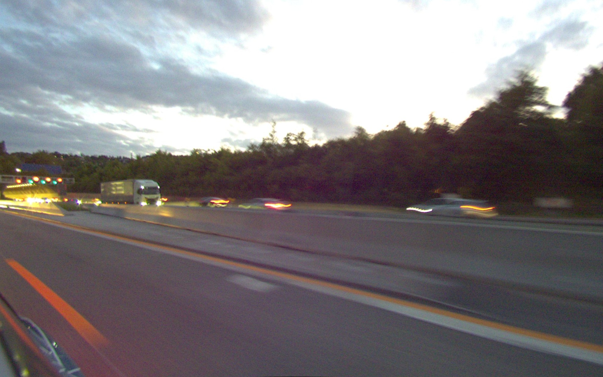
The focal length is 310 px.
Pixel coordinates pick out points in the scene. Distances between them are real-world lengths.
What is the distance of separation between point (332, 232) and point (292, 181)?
4092cm

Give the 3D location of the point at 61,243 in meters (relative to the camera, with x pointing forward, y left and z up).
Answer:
(9.85, 7.40, -1.71)

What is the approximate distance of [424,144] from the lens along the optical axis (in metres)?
35.4

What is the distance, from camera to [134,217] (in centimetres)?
1715

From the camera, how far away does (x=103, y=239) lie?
1039cm

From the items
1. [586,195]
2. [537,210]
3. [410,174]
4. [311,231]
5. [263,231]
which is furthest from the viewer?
[410,174]

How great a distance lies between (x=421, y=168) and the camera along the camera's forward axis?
33.1m

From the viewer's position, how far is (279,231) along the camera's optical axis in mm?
8209

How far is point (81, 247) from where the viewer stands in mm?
8960

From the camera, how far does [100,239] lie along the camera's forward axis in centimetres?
1048

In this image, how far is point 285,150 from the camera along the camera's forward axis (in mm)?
61089

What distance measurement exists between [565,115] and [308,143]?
40.4 m

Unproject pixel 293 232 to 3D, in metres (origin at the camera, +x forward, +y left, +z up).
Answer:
(7.82, 0.09, -1.08)

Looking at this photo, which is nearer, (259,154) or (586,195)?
(586,195)

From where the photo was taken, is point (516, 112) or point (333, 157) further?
point (333, 157)

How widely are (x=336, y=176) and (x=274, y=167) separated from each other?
18.8 m

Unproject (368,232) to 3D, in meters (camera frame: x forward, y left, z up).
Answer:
(6.29, -1.45, -0.88)

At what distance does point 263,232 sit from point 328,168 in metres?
38.7

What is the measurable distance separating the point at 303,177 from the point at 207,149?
128 ft

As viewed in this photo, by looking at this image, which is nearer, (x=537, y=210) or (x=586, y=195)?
(x=537, y=210)

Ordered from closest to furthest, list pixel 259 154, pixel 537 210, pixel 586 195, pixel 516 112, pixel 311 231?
pixel 311 231 → pixel 537 210 → pixel 586 195 → pixel 516 112 → pixel 259 154

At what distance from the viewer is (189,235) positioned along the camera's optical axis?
35.0 ft

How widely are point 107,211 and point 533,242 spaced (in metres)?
26.2
